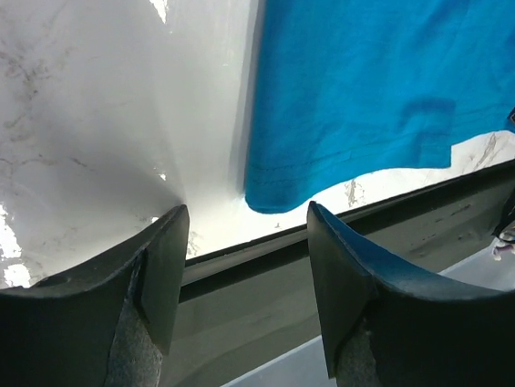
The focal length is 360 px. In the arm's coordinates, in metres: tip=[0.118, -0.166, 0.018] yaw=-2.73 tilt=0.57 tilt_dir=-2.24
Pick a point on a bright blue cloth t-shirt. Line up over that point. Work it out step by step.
Bright blue cloth t-shirt: at (399, 53)
Where the gripper would land: (229, 194)
Gap right in the picture ≈ 0.082 m
Gap up in the picture ≈ 0.051 m
Picture right, in the arm's axes = (cos(yaw), sin(yaw)) = (cos(-2.73), sin(-2.73)) = (-0.916, -0.400)
Picture up, in the arm's axes = (-sin(yaw), cos(yaw)) = (0.400, -0.916)
Move = gap right × picture right + gap up × picture up = 0.082 × (-0.916, -0.400) + 0.051 × (0.400, -0.916) = (-0.055, -0.080) m
Goal = tip + move = (0.118, -0.166) + (-0.055, -0.080) = (0.063, -0.246) m
Distance to move = √((-0.055)² + (-0.080)²) = 0.097 m
Lined up already (within 0.02 m)? 0.097 ≥ 0.02, so no
